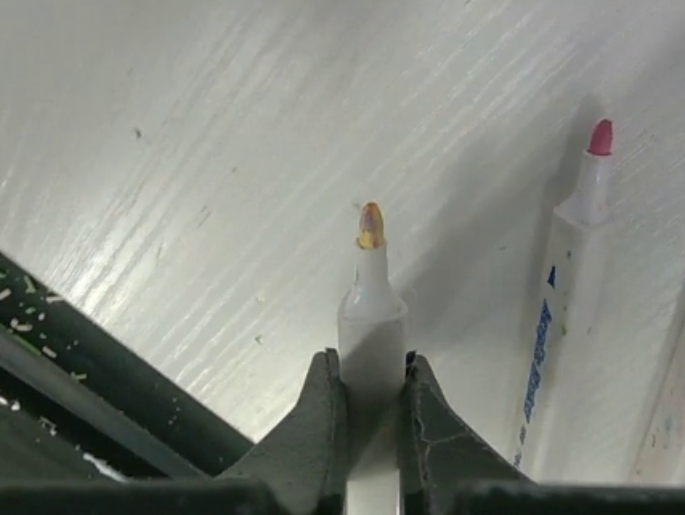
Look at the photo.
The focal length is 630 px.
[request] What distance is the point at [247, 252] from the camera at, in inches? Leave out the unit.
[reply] 6.1
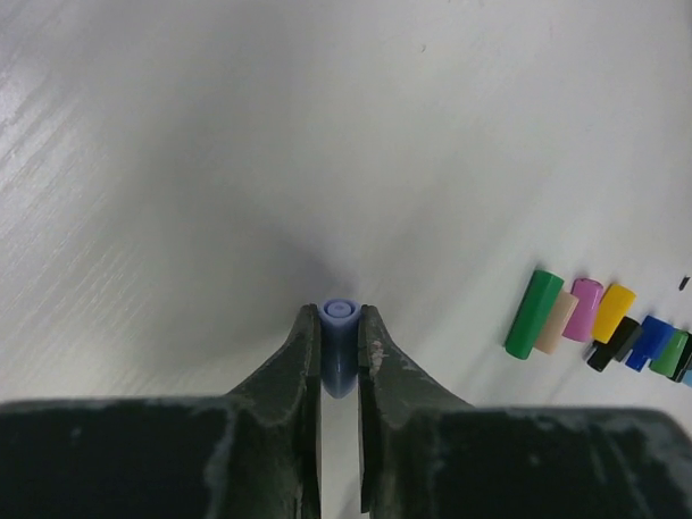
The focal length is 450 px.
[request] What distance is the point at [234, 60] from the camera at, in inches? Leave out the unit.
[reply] 4.5
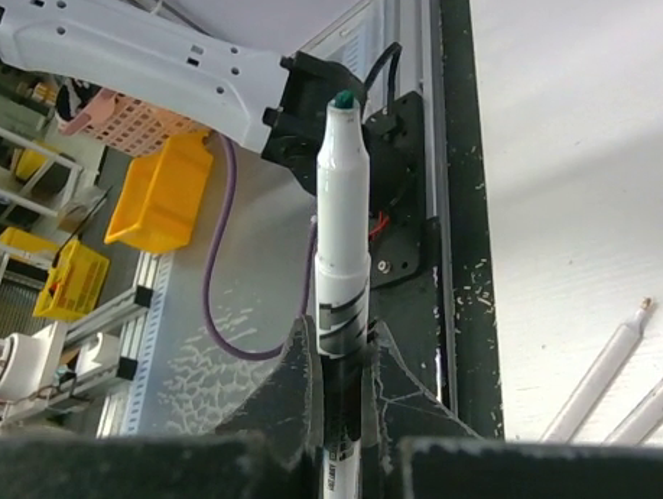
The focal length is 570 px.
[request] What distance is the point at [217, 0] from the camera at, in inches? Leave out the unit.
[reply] 28.7
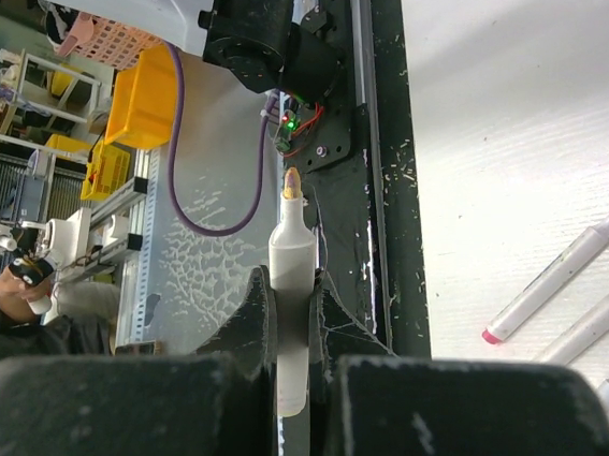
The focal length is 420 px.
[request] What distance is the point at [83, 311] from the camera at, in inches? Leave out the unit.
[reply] 41.7
